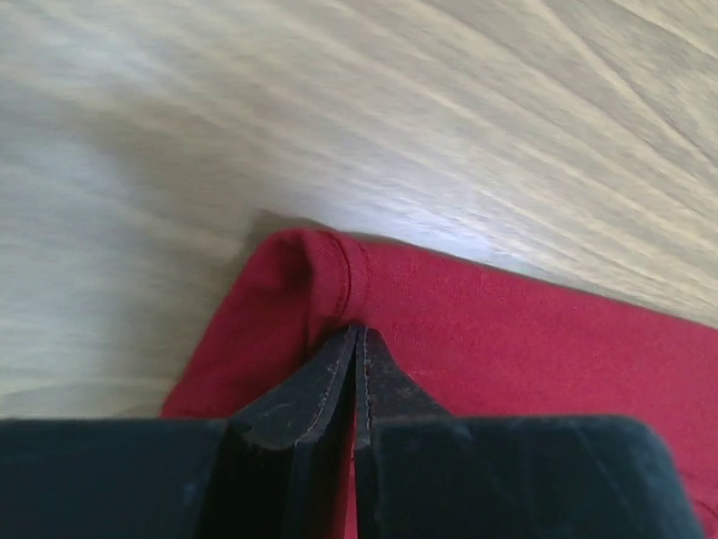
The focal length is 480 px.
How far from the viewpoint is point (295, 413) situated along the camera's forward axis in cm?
8.1

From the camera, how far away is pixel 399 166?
146 millimetres

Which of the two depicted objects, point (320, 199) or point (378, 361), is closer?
point (378, 361)

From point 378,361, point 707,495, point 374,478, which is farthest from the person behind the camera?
point 707,495

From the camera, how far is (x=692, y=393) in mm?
214

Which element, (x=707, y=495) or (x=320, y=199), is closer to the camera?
(x=320, y=199)

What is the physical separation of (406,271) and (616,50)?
105mm

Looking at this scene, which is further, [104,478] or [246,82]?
[246,82]

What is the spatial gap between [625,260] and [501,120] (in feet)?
0.26

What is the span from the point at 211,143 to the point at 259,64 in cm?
2.4

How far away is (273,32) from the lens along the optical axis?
0.13 meters

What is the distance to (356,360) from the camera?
11.4cm

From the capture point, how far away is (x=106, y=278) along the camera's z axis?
5.03 inches

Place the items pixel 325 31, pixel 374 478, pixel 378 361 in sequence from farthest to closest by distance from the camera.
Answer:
pixel 325 31 > pixel 378 361 > pixel 374 478

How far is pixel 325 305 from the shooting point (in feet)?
0.46

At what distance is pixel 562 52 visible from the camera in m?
0.15

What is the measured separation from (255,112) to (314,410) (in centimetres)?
8.4

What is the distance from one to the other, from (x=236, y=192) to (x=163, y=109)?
0.087ft

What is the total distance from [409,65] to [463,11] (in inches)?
0.91

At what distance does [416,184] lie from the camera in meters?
0.15

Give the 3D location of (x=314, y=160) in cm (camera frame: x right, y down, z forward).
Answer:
(-1.2, -3.1, 13.8)

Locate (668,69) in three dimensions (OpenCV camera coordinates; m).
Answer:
(0.112, -0.072, 0.171)

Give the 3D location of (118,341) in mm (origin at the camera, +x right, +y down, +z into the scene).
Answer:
(-66, 20, 132)
